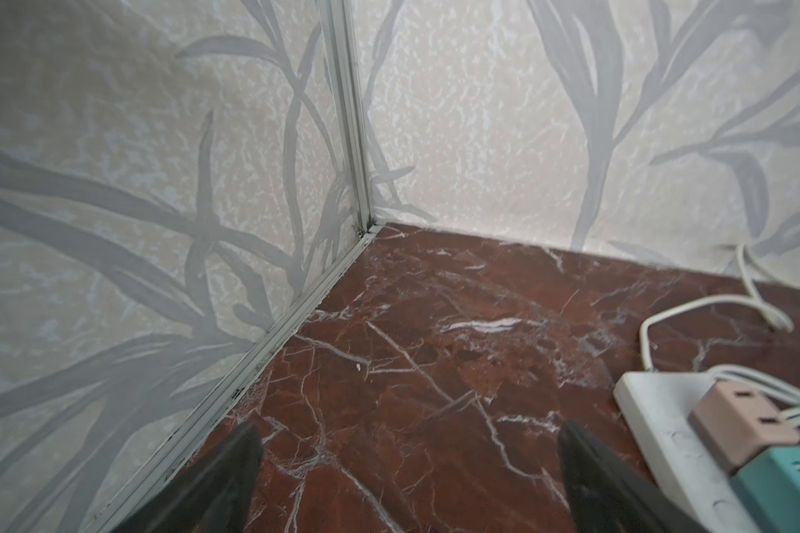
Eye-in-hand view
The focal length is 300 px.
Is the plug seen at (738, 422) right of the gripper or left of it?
Right!
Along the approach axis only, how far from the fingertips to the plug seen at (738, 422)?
7.1 cm.
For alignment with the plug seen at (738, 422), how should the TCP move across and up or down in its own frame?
21.9 cm right; 8.7 cm down.
